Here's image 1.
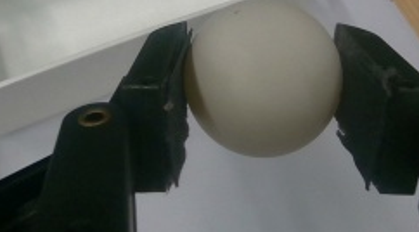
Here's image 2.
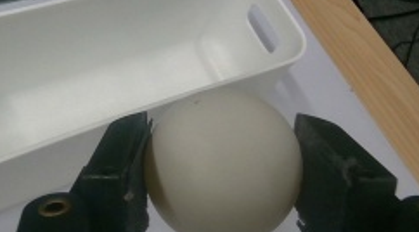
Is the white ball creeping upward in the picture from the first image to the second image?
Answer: no
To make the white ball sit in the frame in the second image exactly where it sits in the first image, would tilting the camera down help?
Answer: yes
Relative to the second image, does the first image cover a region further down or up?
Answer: down
